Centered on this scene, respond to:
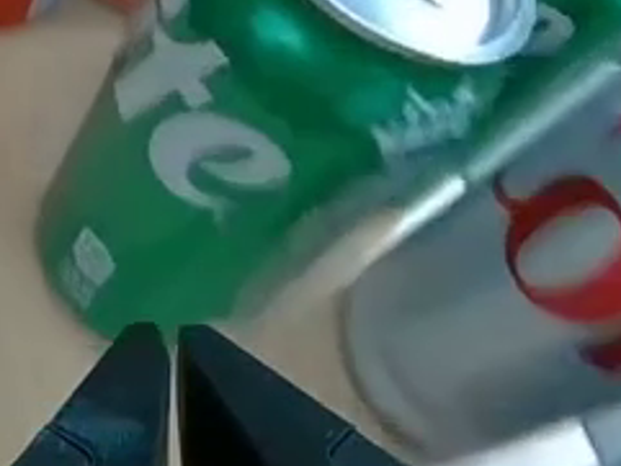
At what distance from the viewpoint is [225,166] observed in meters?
0.155

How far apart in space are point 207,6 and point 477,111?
5.1 cm

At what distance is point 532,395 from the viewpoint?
0.704ft

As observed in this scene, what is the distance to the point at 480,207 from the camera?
8.40 inches

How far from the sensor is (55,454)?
6.7cm

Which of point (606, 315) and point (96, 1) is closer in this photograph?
point (606, 315)

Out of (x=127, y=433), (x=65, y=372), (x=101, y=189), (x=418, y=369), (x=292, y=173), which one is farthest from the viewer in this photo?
(x=418, y=369)

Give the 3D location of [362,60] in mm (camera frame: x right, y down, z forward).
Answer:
(7, -27, 137)

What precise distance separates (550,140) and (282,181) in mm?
74

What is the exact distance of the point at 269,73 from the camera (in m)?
0.140

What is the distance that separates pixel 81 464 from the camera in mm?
66

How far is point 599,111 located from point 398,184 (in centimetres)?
5.4

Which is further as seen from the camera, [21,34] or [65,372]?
[21,34]

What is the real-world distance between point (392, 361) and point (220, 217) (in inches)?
3.51

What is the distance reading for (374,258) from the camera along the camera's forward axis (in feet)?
0.918

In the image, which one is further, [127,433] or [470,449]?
[470,449]

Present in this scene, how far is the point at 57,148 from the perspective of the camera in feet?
0.779

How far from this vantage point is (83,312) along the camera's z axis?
0.209m

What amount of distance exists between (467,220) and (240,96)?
0.292ft

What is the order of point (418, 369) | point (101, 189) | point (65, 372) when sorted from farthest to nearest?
1. point (418, 369)
2. point (65, 372)
3. point (101, 189)

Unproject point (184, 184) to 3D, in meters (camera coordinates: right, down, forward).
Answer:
(-0.025, -0.010, 0.162)

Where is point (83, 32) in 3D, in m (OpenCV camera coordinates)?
(-0.073, -0.065, 0.263)

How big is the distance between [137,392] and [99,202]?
10.6cm
